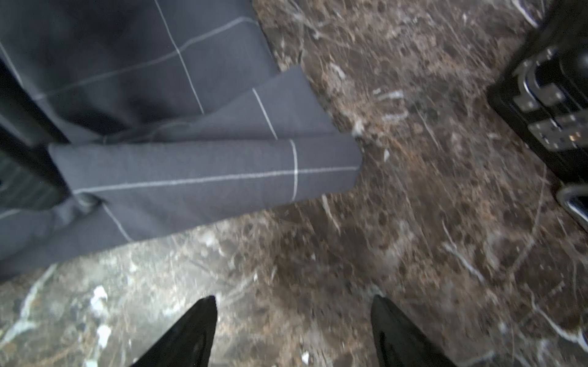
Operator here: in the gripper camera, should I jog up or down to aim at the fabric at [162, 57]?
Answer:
up
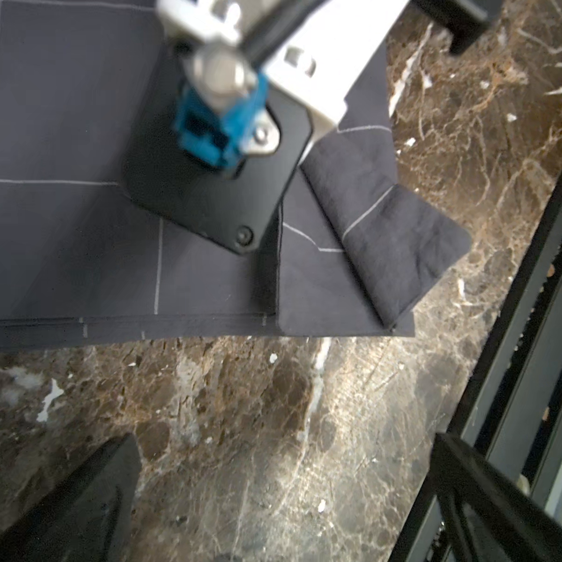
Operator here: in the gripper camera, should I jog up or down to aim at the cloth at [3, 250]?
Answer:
up
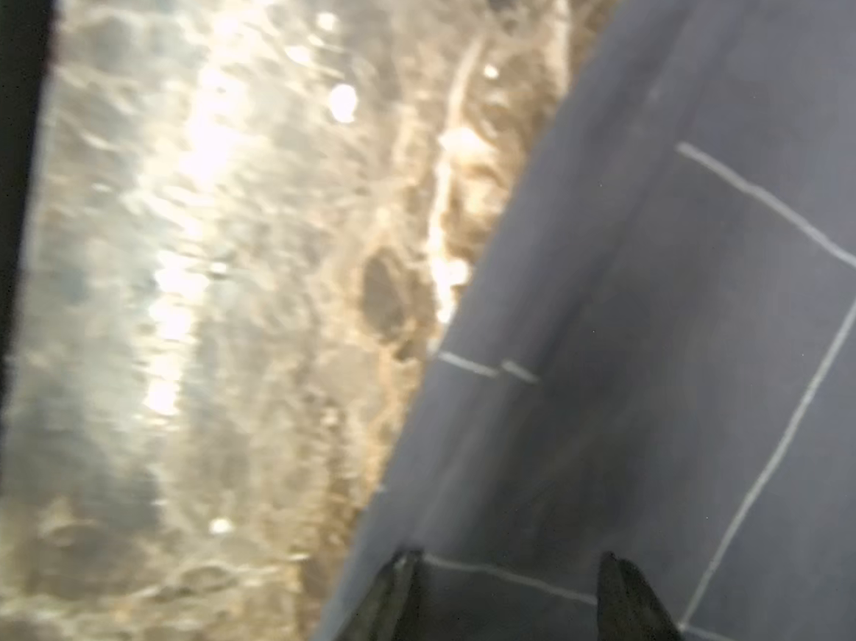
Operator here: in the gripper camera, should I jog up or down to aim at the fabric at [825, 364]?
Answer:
up
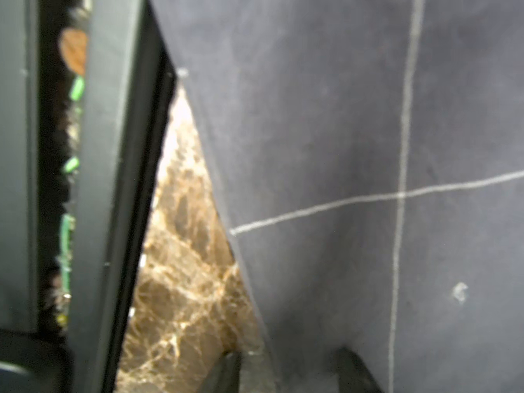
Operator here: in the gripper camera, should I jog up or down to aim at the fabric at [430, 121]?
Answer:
up
